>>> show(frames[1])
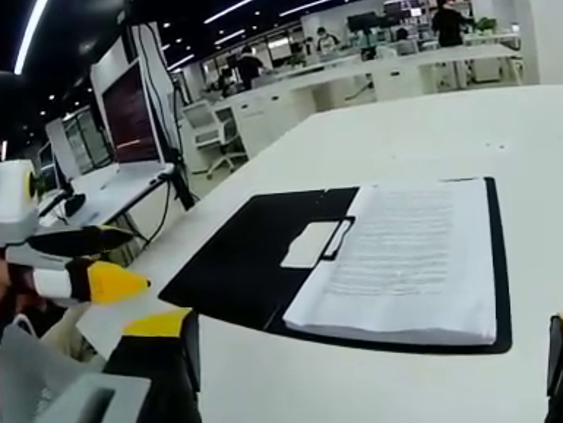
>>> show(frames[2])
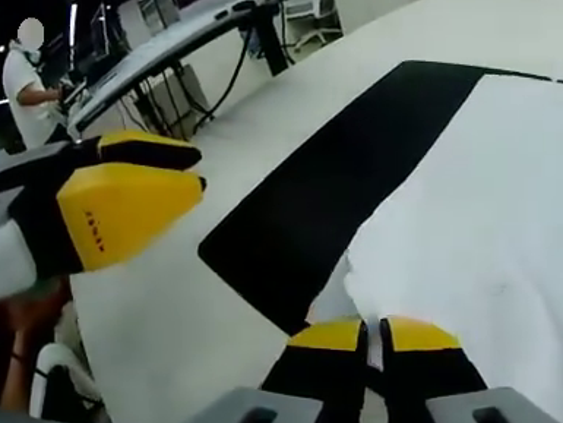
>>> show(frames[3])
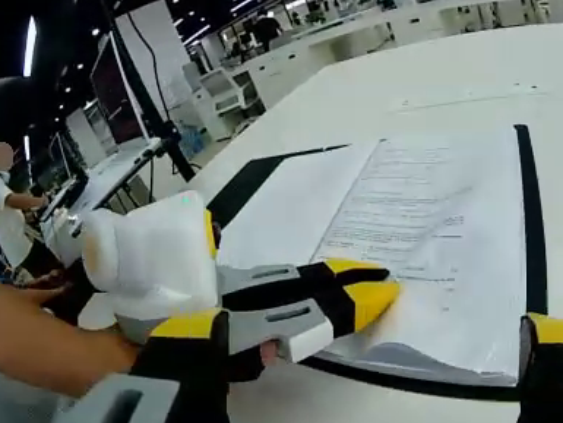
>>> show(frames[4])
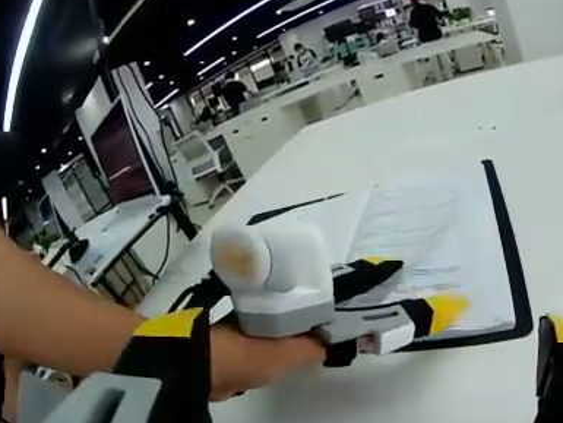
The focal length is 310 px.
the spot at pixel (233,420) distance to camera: 0.259 meters
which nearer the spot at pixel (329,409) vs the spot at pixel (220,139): The spot at pixel (329,409)
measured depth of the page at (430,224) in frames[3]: 0.235 meters
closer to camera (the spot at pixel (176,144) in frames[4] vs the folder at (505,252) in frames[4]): The folder at (505,252) in frames[4]
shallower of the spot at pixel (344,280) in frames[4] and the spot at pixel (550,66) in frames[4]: The spot at pixel (344,280) in frames[4]
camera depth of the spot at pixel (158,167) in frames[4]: 0.695 meters
